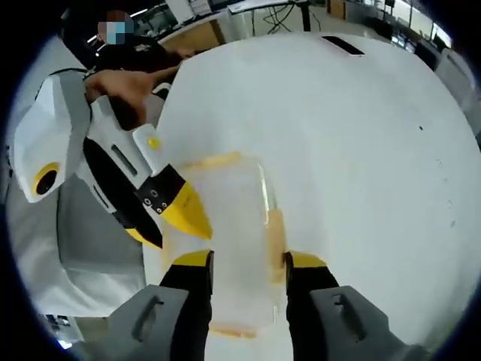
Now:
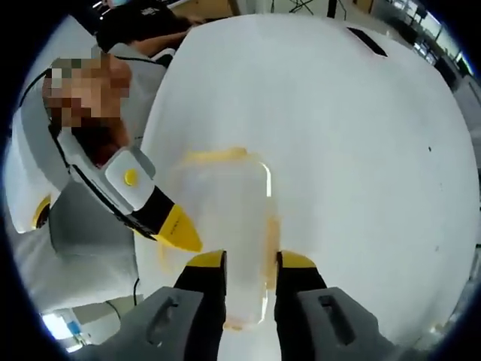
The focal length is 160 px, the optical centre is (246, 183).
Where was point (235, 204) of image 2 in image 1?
[235, 203]
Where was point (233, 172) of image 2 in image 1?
[231, 174]
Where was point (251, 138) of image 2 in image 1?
[245, 142]
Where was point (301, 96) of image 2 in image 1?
[285, 100]
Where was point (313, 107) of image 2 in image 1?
[298, 108]
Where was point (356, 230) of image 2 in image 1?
[361, 212]
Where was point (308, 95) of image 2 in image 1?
[292, 98]
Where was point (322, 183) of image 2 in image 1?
[317, 172]
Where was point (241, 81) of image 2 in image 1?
[232, 97]
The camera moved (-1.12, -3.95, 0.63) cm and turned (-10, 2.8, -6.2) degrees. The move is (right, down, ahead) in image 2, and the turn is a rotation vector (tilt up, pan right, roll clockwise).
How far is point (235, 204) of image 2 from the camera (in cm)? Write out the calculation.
In image 1: (235, 203)
Lens distortion: small
Without the rotation = (235, 203) rotated by (10, -2.8, 6.2) degrees = (227, 173)
Disparity in y = 173 - 204 = -31 px
Pixels from centre = 173 - 183 = -10 px
Depth = (focal length * move down - pixels from centre * move ahead) / disparity = (160 * (-3.95) - (-10) * 0.63) / (-31) = (-632 - (-6.3)) / (-31) = -625.7 / (-31) = 20.2 cm
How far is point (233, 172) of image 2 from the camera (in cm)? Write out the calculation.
In image 1: (231, 174)
Lens distortion: small
Without the rotation = (231, 174) rotated by (10, -2.8, 6.2) degrees = (225, 143)
Disparity in y = 143 - 172 = -29 px
Pixels from centre = 143 - 183 = -40 px
Depth = (focal length * move down - pixels from centre * move ahead) / disparity = (160 * (-3.95) - (-40) * 0.63) / (-29) = (-632 - (-25.2)) / (-29) = -606.8 / (-29) = 20.9 cm
